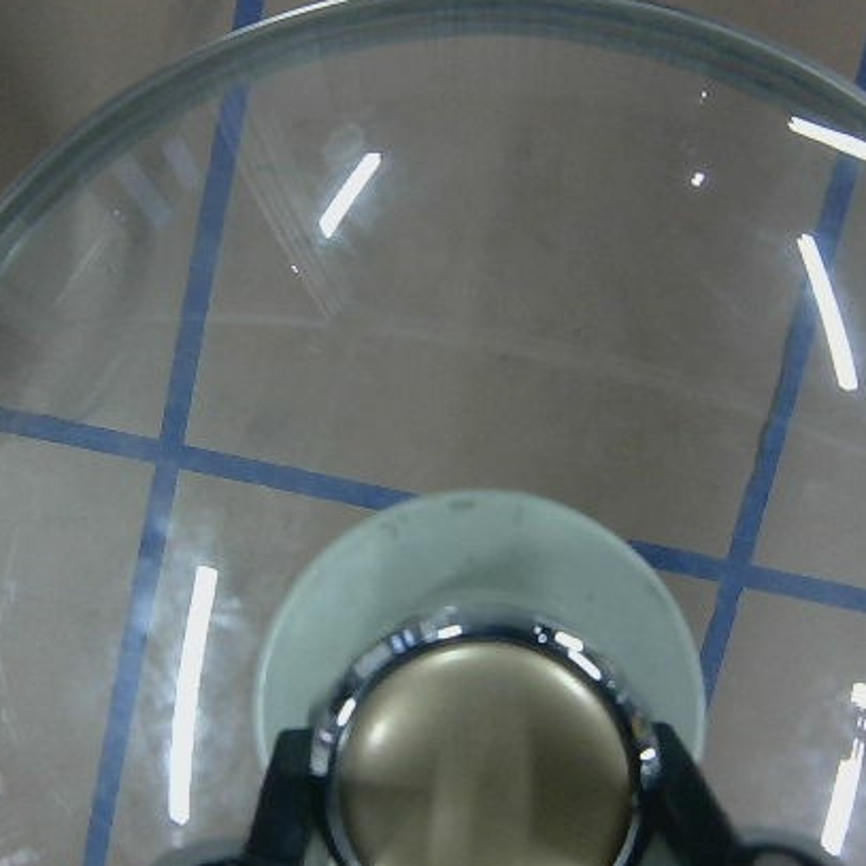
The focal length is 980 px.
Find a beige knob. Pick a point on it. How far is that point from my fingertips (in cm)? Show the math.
Where the fingertips would meet: at (472, 780), depth ~ 16.0 cm
Beige knob: at (481, 769), depth ~ 13.8 cm
Ahead = object depth - fingertip depth = 13.8 - 16.0 = -2.2 cm
Right of the fingertips ~ 0.0 cm
Down from the fingertips ~ -1.0 cm
Total distance = sqrt(ahead**2 + right**2 + down**2) = sqrt((-2.2)**2 + 0.0**2 + (-1.0)**2) = 2.4 cm
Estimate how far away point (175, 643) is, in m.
0.375
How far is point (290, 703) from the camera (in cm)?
16.9
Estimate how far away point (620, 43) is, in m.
0.191
